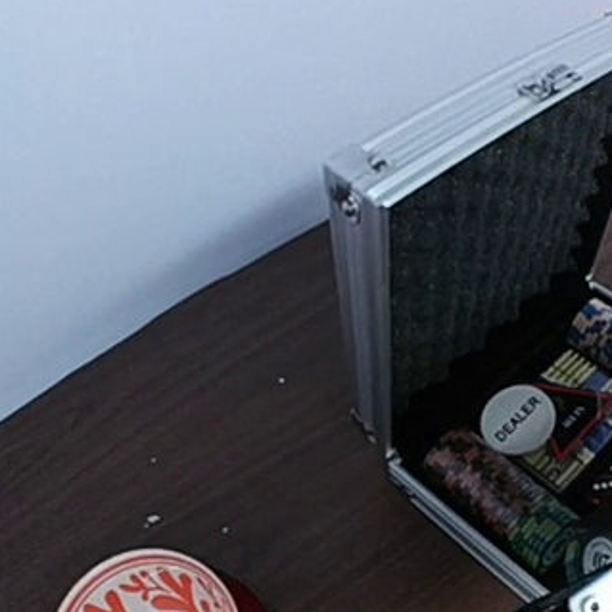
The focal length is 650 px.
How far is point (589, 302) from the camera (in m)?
0.43
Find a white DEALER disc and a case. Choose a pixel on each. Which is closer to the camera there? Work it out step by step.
White DEALER disc: at (518, 417), depth ~ 38.8 cm
Case: at (470, 213), depth ~ 29.5 cm
Depths: 29.5 < 38.8
Answer: case
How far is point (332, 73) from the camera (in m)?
0.51
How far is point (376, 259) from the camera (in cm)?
23.4
